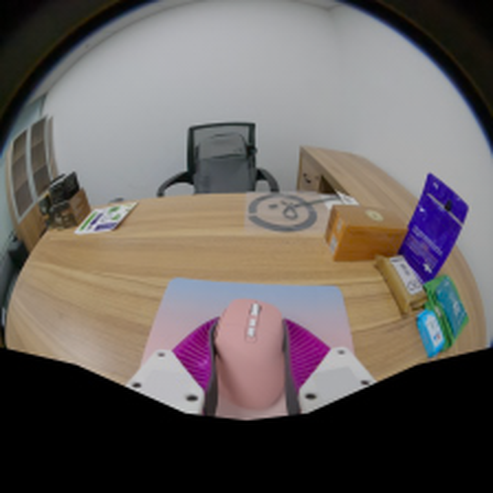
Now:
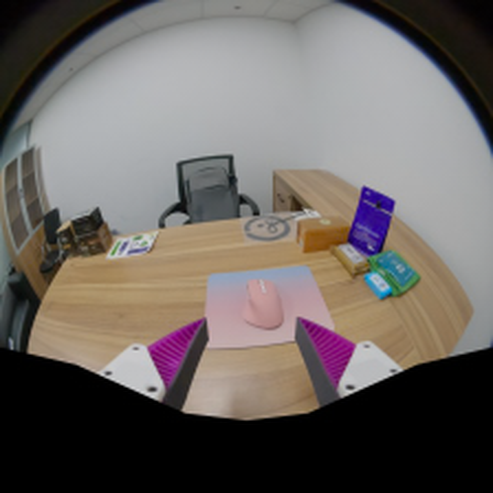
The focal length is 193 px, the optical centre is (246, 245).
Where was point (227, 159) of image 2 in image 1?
[248, 127]
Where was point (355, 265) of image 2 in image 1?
[411, 297]
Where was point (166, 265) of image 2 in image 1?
[124, 251]
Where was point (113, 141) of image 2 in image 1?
[125, 106]
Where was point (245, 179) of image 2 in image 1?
[268, 154]
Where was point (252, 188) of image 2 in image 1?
[275, 161]
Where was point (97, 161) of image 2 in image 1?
[108, 127]
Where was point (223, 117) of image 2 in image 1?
[248, 85]
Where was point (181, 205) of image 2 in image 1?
[188, 175]
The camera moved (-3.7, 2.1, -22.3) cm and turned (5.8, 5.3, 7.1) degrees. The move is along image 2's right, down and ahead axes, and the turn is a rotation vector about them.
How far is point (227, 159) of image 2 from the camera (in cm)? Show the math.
Same point in image 1: (248, 127)
Lens distortion: too large to triangulate
Depth by eye ~ 134.3 cm
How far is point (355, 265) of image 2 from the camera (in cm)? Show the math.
Same point in image 1: (411, 297)
Lens distortion: too large to triangulate
Depth by eye ~ 43.7 cm
